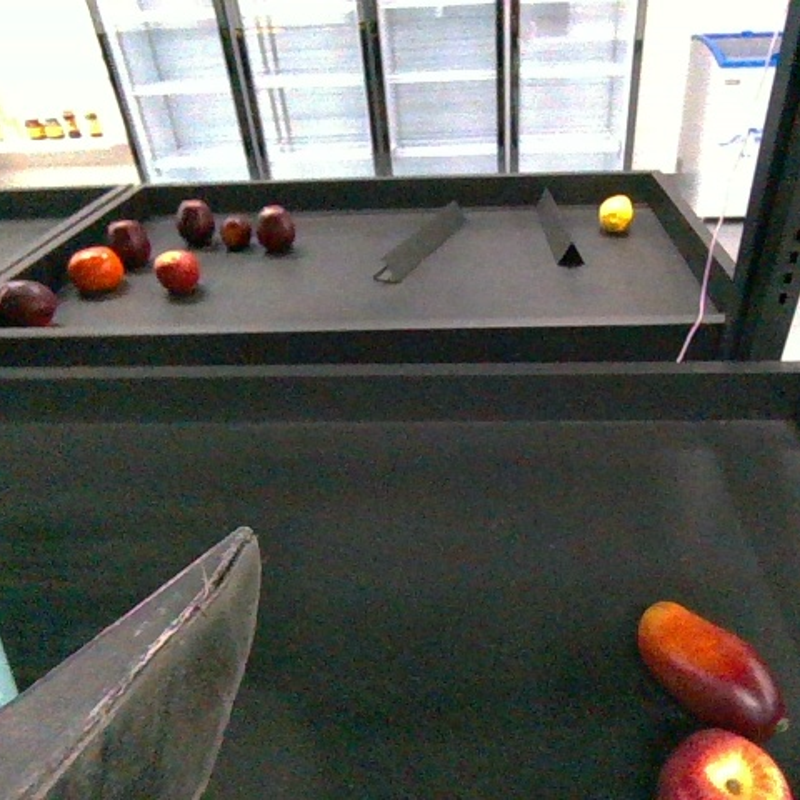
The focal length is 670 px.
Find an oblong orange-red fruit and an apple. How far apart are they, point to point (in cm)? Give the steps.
Oblong orange-red fruit: at (712, 669), depth ≈ 47.3 cm
Apple: at (719, 770), depth ≈ 39.8 cm
Difference in the image plane ≈ 3.9 cm
Depth difference = 47.3 - 39.8 = 7.5 cm
Straight-line distance = sqrt(difference in the image plane^2 + depth difference^2) = sqrt(3.9^2 + 7.5^2) = 8.5 cm
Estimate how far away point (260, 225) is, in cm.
128.5
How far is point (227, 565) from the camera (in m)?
0.086
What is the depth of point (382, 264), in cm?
119.8
